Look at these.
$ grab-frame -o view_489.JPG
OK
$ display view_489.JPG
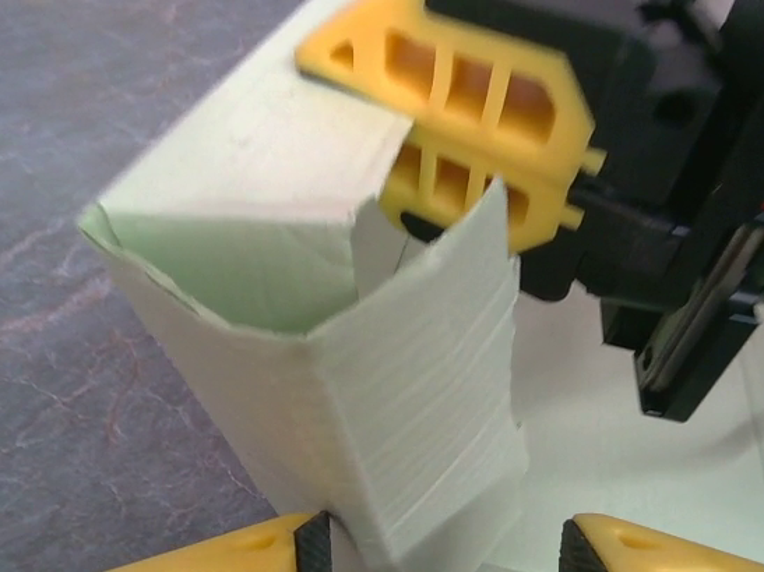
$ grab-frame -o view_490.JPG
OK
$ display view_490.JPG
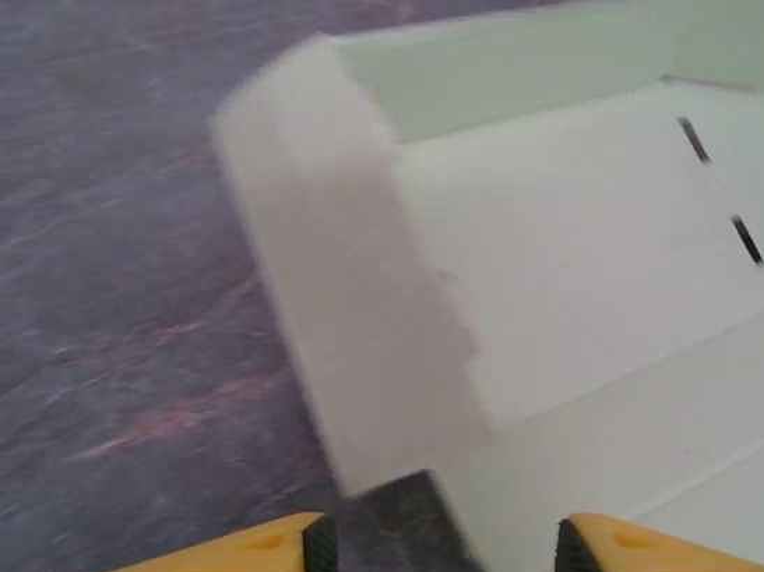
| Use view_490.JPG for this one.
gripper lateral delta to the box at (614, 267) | 2.4 inches to the right |
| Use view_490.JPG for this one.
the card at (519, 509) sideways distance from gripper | 0.8 inches to the right |
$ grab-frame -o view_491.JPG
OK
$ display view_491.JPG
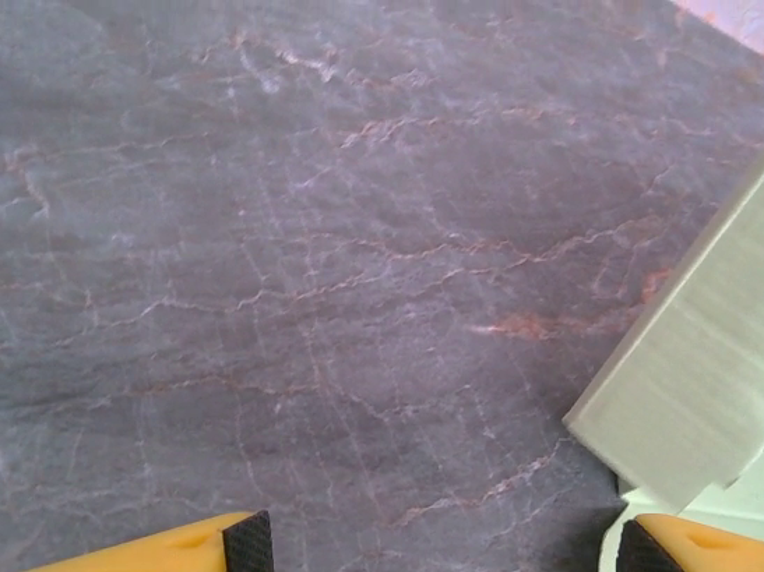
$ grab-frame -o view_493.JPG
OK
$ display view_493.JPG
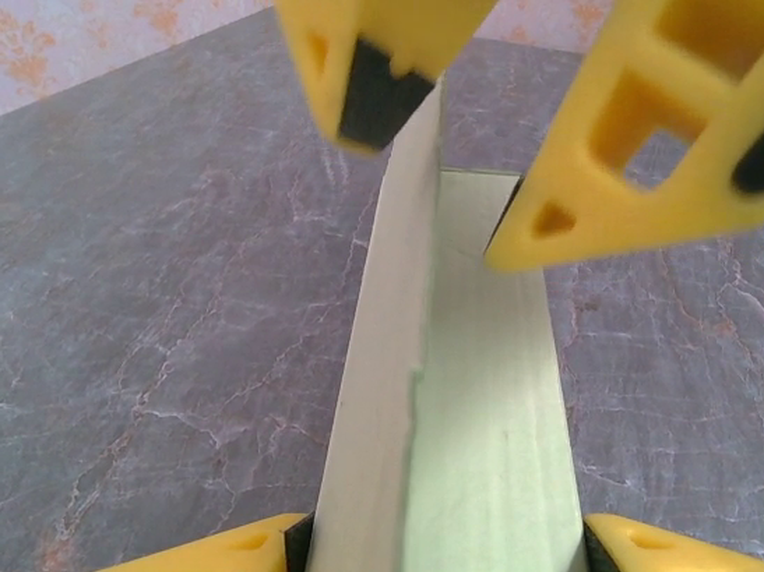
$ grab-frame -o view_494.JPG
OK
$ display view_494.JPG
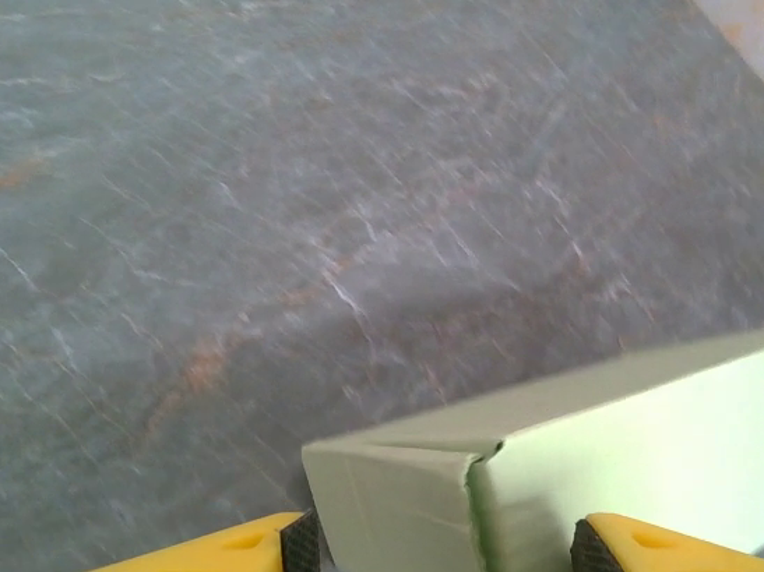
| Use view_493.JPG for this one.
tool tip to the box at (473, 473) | 0.7 inches |
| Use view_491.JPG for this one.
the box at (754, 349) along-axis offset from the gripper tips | 2.0 inches |
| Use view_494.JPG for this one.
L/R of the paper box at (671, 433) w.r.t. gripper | right |
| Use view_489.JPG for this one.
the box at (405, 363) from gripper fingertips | 1.4 inches |
